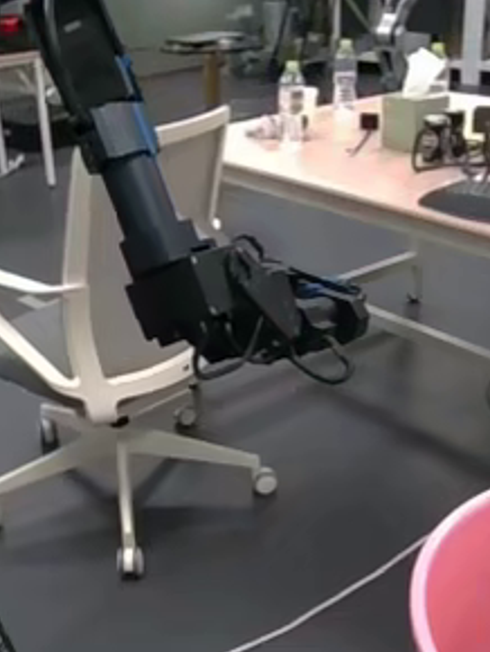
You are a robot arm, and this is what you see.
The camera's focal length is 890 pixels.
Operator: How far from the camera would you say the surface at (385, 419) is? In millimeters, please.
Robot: The camera is 2489 millimeters from the surface at (385, 419).
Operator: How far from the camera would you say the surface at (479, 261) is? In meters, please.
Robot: It's about 3.660 meters away.
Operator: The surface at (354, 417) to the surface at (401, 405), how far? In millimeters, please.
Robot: Close to 151 millimeters.
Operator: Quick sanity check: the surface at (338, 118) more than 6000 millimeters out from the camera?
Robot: Nope
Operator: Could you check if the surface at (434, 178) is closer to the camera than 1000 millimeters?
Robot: Nope
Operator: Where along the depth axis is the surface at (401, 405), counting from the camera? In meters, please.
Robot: About 2.555 meters.
